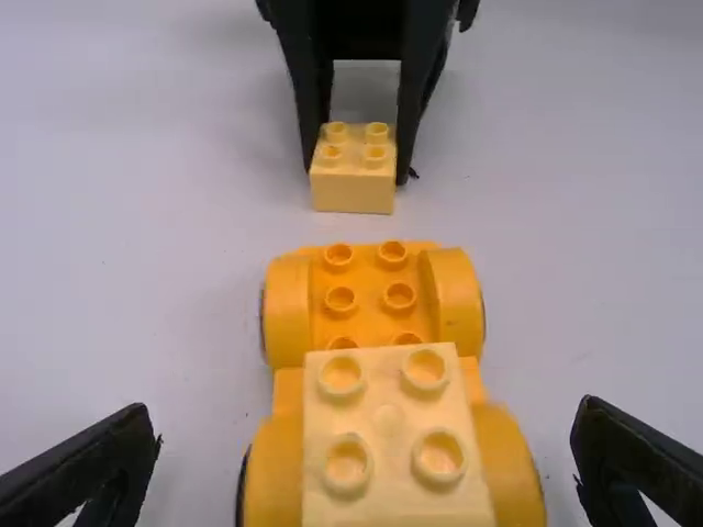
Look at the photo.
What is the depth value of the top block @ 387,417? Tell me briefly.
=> About 82 mm.
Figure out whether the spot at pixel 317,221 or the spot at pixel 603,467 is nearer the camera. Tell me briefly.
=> Looks like the spot at pixel 603,467.
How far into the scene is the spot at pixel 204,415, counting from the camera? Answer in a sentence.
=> It's about 122 mm away.
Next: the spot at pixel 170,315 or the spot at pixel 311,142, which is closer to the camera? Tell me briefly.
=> The spot at pixel 170,315.
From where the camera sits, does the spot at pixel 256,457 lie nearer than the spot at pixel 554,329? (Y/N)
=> Y
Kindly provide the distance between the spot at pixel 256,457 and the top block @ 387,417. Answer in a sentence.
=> They're about 27 mm apart.
